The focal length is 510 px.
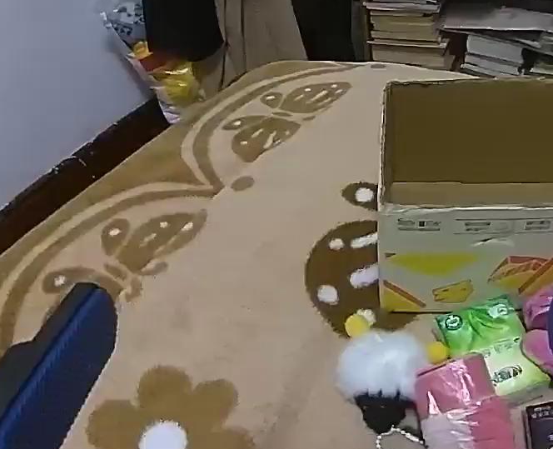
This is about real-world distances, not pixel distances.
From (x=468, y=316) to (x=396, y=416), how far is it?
0.084 metres

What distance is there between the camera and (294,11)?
1.255 metres

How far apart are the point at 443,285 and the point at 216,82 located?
1.123 meters

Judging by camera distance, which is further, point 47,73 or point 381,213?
point 47,73

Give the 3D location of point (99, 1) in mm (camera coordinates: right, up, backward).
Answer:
(-491, 576, -1230)

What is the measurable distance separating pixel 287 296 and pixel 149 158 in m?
0.293

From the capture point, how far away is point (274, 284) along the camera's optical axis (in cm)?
41.3

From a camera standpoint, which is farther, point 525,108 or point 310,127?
point 310,127

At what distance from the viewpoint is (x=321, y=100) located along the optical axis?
64.7 centimetres

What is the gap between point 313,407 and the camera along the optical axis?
0.330 m

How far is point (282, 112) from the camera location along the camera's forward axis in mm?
637

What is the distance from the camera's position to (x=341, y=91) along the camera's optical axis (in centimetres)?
65.4

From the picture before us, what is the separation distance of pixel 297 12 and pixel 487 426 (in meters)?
1.208

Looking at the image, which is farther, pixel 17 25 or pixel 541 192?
pixel 17 25

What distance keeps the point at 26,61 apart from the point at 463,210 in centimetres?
119.5

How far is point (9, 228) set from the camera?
1.220 meters

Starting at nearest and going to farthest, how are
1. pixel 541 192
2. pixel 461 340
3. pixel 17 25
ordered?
pixel 461 340 < pixel 541 192 < pixel 17 25

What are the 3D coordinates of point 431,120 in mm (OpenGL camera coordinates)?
(129, 85, -406)

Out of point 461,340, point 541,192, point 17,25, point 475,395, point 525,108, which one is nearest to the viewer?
point 475,395

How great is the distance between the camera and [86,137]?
1.367m

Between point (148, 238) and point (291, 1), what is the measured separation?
94.9cm

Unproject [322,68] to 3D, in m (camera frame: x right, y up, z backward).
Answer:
(0.066, 0.228, -0.728)

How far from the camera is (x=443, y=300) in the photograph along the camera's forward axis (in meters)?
0.352
